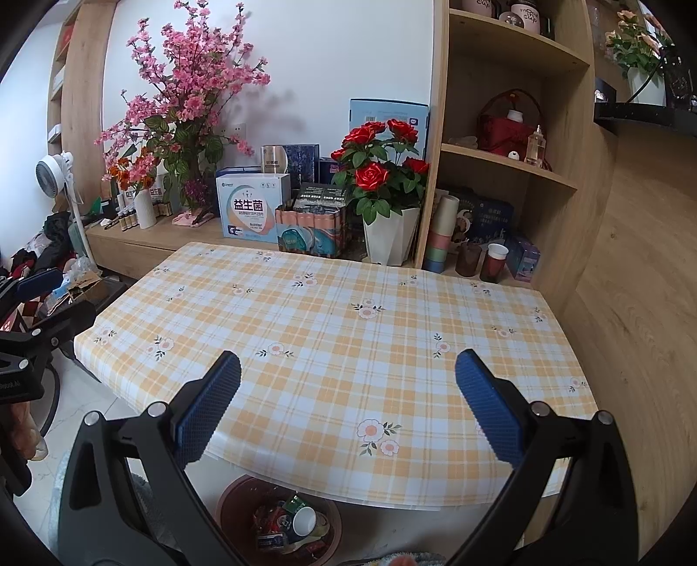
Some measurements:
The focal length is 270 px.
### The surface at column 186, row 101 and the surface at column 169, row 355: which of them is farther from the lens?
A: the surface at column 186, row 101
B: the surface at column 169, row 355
A: the surface at column 186, row 101

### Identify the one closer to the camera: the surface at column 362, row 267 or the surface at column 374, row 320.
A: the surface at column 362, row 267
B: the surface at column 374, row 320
B: the surface at column 374, row 320

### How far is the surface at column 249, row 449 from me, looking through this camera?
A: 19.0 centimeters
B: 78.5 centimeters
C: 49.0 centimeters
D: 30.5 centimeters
D: 30.5 centimeters

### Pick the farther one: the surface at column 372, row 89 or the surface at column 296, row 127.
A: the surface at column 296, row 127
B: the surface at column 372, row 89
A: the surface at column 296, row 127

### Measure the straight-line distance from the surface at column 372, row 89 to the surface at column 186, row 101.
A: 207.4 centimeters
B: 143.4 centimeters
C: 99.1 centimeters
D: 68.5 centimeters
D: 68.5 centimeters

